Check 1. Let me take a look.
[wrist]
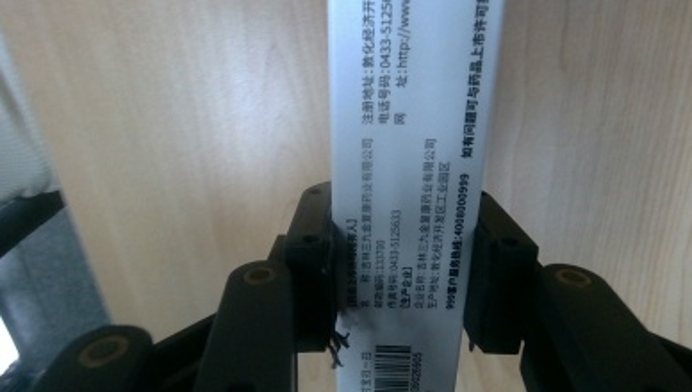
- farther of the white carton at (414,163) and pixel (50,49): pixel (50,49)
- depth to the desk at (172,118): 0.192 m
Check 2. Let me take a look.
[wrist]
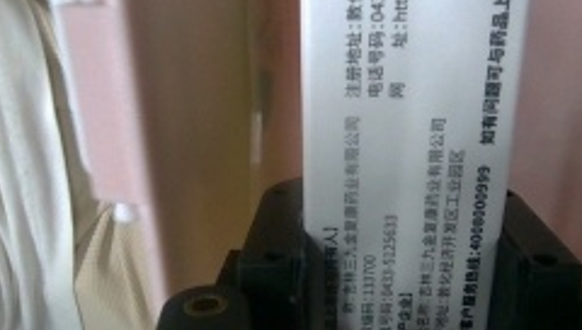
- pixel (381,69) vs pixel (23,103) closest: pixel (381,69)
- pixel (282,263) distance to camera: 0.073 m
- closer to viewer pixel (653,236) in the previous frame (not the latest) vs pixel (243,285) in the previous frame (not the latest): pixel (243,285) in the previous frame (not the latest)
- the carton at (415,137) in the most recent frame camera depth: 0.074 m
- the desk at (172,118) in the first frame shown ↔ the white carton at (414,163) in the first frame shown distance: 0.156 m
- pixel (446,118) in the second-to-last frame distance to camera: 0.072 m
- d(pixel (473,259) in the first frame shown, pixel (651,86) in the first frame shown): 0.155 m
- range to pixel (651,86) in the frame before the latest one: 0.170 m
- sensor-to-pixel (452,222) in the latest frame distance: 0.077 m
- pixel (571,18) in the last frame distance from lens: 0.172 m
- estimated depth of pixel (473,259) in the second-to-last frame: 0.081 m
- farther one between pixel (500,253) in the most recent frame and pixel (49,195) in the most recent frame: pixel (49,195) in the most recent frame
